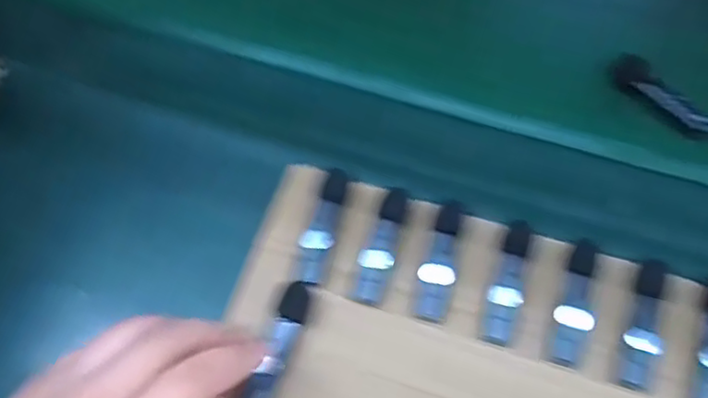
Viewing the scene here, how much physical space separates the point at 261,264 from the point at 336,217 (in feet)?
0.161

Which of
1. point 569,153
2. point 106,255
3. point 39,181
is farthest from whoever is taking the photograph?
point 106,255

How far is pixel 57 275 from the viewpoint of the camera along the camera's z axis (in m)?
0.476

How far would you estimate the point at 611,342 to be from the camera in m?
0.315

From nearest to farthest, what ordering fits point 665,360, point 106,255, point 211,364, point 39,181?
1. point 211,364
2. point 665,360
3. point 39,181
4. point 106,255

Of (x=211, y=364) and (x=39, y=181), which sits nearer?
(x=211, y=364)

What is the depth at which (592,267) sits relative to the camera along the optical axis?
33.2cm

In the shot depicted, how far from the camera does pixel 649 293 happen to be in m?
0.325

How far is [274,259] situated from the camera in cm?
34.7

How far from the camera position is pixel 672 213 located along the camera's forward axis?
1.176 feet

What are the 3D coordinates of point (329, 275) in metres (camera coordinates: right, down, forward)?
(-0.013, 0.040, 0.338)

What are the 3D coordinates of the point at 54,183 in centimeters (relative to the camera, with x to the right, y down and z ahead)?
(-20.8, -1.1, 45.3)

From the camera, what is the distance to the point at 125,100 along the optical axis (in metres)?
0.481

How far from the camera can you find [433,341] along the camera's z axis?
32.9cm

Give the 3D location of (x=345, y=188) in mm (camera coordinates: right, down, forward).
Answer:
(-5, -6, 352)

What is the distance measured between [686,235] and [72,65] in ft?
1.288

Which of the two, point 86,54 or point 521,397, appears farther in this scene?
point 86,54

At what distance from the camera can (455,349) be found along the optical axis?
327 millimetres

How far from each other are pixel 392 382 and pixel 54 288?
28.3 cm

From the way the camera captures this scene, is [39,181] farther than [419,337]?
Yes

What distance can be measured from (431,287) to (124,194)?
0.281 m

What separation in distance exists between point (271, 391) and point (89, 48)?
276 mm

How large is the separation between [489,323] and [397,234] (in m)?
0.065
